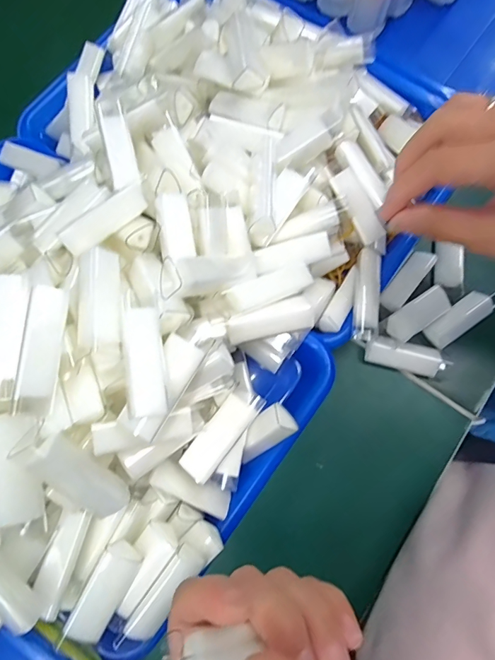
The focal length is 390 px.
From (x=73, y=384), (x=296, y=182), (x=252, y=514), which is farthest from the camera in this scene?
(x=252, y=514)

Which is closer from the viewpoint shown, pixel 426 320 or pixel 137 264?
pixel 137 264

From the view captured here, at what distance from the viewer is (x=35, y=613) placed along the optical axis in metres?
0.20

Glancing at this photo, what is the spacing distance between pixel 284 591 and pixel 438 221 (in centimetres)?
20.5

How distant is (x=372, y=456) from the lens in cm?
32.5

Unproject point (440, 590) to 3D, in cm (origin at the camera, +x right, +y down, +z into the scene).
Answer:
(10.6, 14.4, 21.7)

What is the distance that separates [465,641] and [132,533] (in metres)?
0.18

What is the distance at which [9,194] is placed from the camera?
29.5cm

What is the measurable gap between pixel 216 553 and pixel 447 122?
27.8 centimetres

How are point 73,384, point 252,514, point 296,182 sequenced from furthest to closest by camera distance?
point 252,514 → point 296,182 → point 73,384

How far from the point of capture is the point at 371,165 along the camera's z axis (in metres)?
0.29

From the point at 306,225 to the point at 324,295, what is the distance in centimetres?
5.3

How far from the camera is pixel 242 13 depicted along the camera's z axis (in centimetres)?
30.7

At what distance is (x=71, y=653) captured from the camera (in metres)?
0.23

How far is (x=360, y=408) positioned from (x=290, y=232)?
0.526 feet

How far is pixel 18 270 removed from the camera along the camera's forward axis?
24.1cm

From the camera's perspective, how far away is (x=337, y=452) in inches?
12.88

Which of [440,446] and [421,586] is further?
[440,446]

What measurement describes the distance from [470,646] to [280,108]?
1.109 feet

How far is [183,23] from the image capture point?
0.33 m

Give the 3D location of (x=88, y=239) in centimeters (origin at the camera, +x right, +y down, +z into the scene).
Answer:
(-9.7, -5.5, 24.0)

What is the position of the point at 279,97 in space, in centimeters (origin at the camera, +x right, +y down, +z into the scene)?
(2.4, -17.2, 29.1)
